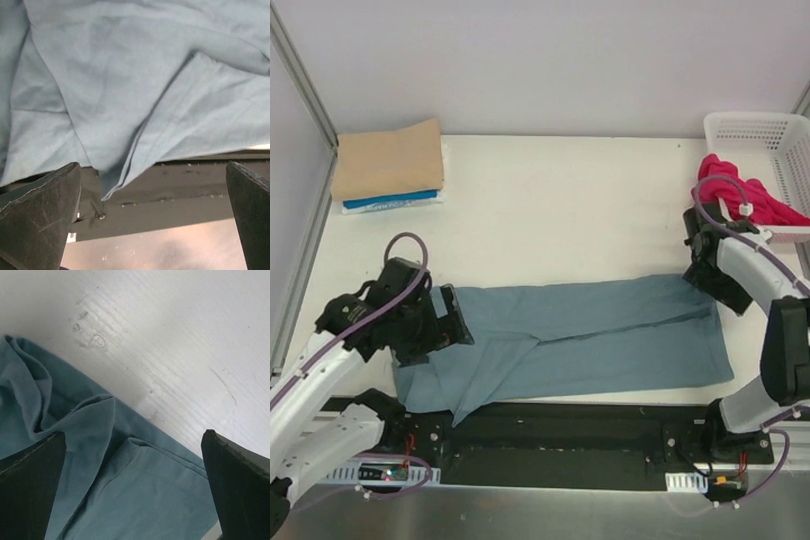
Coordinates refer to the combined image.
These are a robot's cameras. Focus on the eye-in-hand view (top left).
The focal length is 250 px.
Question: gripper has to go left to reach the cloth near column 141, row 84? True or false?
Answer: True.

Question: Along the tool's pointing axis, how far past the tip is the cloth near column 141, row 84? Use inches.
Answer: 4.1 in.

